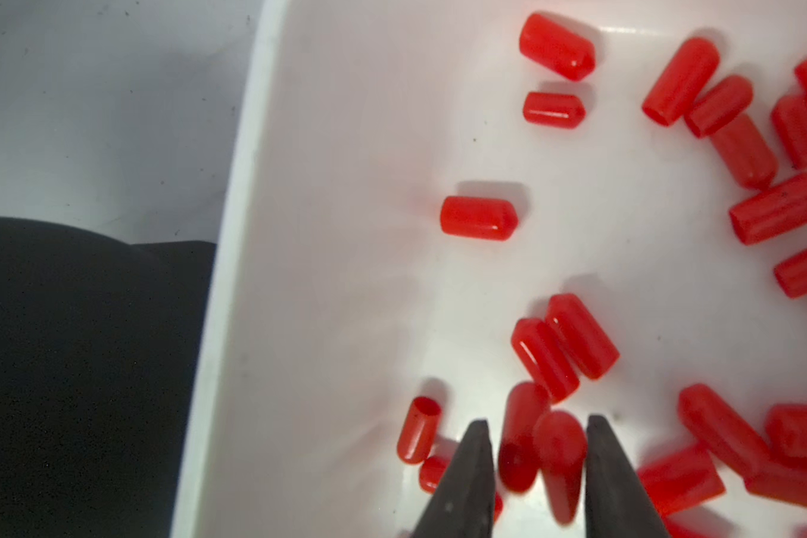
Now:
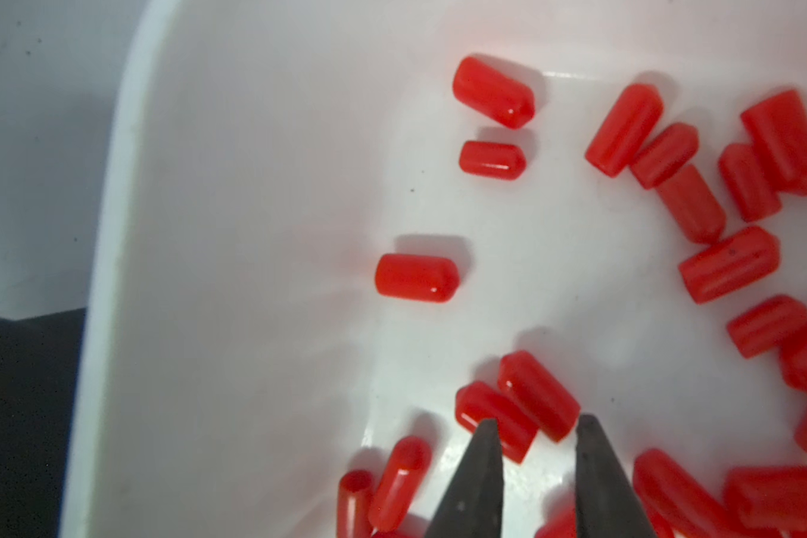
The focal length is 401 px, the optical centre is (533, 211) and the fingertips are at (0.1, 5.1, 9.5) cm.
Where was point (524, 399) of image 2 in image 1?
[569, 339]
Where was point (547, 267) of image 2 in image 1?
[600, 212]
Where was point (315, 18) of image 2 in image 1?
out of view
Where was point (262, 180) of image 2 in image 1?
[361, 109]
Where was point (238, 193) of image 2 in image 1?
[343, 117]
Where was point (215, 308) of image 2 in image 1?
[318, 218]
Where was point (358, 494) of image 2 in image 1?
[426, 415]
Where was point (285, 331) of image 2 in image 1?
[362, 258]
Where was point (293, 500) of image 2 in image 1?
[357, 418]
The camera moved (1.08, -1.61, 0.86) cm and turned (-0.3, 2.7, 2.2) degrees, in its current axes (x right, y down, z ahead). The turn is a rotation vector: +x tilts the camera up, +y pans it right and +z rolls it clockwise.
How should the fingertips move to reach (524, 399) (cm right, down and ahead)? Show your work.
In image 1: (569, 339)
Lens distortion: small
Corrected for the turn = (569, 339) rotated by (0.3, -2.7, -2.2) degrees = (555, 335)
Shift in y = 335 - 399 = -64 px
Pixels from centre = 335 - 211 = 124 px
Depth = (focal length × move down - pixels from centre × move ahead) / shift = (401 × (-1.61) - 124 × 0.86) / (-64) = (-645.61 - 106.64) / (-64) = -752.25 / (-64) = 11.8 cm
Right of the camera ≈ -0.3 cm
Down from the camera ≈ 5.2 cm
From the fingertips = (right, down, depth) - fingertips = (-0.3, 5.2, 11.8) - (0.1, 5.1, 9.5) = (-0.4, 0.1, 2.3) cm
Would closing now pinch that exact spot? no
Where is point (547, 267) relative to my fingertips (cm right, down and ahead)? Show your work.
In image 1: (600, 212)
Lens distortion: small
Corrected for the turn = (600, 212) rotated by (0.3, -2.7, -2.2) degrees = (581, 208)
Shift in y = 208 - 267 = -59 px
Pixels from centre = 208 - 211 = -3 px
Depth = (focal length × move down - pixels from centre × move ahead) / shift = (401 × (-1.61) - (-3) × 0.86) / (-59) = (-645.61 - (-2.58)) / (-59) = -643.03 / (-59) = 10.9 cm
Right of the camera = (x - centre x) × depth / focal length = (547 - 533) × 10.9 / 401 = 0.4 cm
Down from the camera = (y - centre y) × depth / focal length = (267 - 211) × 10.9 / 401 = 1.5 cm
From the fingertips = (right, down, depth) - fingertips = (0.4, 1.5, 10.9) - (0.1, 5.1, 9.5) = (0.3, -3.6, 1.4) cm
Would closing now pinch that exact spot? no
